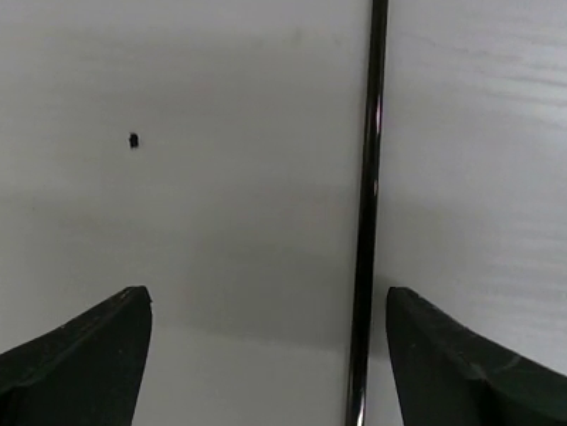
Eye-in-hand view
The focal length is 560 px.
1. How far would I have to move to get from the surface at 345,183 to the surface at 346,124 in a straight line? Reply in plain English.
Taking depth into account, the surface at 345,183 and the surface at 346,124 are 1.5 cm apart.
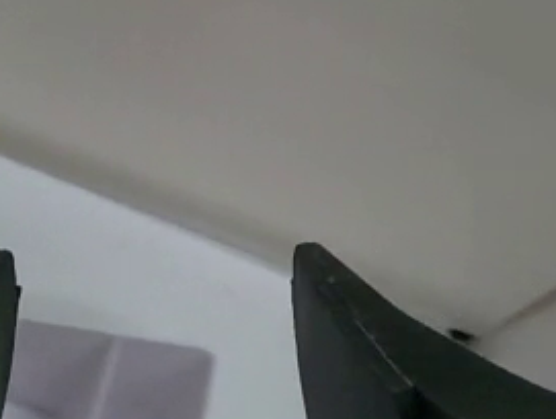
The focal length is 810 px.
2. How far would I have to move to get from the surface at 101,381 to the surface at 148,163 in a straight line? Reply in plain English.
Taking depth into account, the surface at 101,381 and the surface at 148,163 are 20.1 cm apart.
